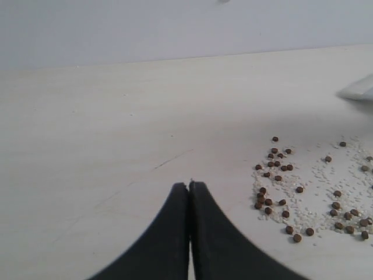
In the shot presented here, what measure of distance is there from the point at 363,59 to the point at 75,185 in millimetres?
619

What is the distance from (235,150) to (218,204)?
9.7cm

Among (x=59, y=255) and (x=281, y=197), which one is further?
(x=281, y=197)

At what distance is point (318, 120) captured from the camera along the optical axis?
0.449m

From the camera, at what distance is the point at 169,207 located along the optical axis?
0.093 m

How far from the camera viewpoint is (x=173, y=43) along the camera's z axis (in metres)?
0.655

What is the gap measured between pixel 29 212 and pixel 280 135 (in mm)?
342

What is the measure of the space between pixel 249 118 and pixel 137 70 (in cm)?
29.2

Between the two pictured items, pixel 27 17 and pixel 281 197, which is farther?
pixel 27 17

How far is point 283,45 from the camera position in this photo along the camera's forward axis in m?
0.684

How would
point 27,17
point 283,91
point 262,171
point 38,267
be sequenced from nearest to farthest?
1. point 38,267
2. point 262,171
3. point 283,91
4. point 27,17

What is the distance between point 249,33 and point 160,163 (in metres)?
0.416

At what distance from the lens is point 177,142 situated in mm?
423

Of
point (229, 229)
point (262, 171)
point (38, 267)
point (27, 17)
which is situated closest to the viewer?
point (229, 229)

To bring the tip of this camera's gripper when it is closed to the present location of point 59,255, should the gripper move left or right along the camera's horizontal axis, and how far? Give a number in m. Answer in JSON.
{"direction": "left", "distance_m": 0.127}

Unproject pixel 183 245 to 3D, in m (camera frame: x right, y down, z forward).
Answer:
(-0.001, 0.030, 0.073)

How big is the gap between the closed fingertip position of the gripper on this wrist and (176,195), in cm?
1.9

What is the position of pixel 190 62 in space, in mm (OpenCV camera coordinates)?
(12, -148, 658)

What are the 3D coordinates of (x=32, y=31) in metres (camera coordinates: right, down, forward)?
(-0.323, -0.202, 0.611)

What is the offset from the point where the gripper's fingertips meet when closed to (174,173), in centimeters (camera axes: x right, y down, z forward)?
(-1.7, 2.8, 25.3)

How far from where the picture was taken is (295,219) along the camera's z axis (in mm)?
307

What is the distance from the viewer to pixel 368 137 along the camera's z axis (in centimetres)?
41.2

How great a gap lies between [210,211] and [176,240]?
0.73 inches

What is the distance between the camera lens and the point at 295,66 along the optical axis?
2.007 feet

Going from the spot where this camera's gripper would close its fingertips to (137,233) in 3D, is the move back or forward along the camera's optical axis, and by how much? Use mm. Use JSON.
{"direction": "forward", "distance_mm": 184}

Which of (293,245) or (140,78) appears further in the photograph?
(140,78)

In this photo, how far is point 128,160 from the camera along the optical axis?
397 millimetres
